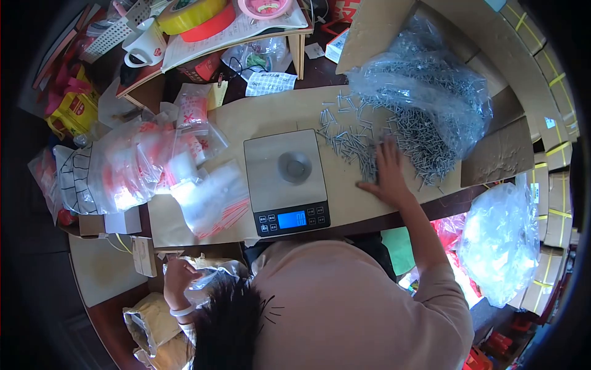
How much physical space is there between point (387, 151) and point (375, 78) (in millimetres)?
201

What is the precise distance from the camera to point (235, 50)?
0.460m

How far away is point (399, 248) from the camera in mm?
651

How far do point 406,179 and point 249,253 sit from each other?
0.463 m

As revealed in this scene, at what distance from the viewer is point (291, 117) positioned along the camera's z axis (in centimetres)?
44.4

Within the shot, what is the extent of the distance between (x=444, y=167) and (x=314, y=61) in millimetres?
474

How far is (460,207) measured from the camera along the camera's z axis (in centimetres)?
41.9

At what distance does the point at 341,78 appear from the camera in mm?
459

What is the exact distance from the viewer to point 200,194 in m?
0.413

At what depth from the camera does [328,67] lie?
466 mm

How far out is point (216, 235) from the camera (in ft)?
1.349

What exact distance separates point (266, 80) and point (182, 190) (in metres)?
0.344

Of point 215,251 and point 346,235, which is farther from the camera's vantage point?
point 215,251

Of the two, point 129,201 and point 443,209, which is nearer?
point 129,201

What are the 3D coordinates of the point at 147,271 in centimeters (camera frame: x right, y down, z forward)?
(-58.7, 34.5, 51.4)

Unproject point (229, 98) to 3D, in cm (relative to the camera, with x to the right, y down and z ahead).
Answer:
(-18.4, -23.2, 45.8)

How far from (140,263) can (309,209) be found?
72.0 centimetres

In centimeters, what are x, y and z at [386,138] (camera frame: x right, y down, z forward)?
(22.2, -11.1, 41.9)

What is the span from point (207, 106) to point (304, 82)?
0.277 metres

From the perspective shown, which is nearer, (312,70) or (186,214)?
(186,214)

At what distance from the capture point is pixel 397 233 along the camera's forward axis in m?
0.650
